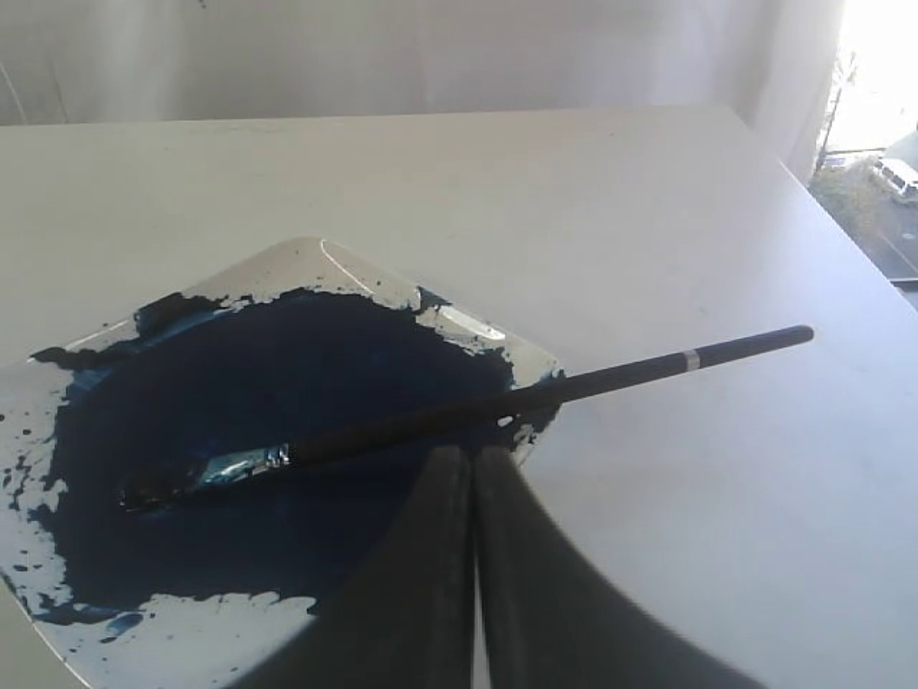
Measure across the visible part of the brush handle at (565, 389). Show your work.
Physical size ≈ 24.0 cm
Endpoints: (289, 456), (812, 331)
Size in pixels = √((812 - 289)² + (456 - 331)²) = 538 px
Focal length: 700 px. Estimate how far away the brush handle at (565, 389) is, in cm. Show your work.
Distance from the camera = focal length × physical size / size in pixels = 700 × 24.0 / 538 = 31.2 cm
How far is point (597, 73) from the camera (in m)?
0.78
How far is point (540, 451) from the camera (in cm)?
33.4
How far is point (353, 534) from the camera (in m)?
0.30
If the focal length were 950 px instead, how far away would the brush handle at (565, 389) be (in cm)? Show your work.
Distance from the camera = focal length × physical size / size in pixels = 950 × 24.0 / 538 = 42.4 cm
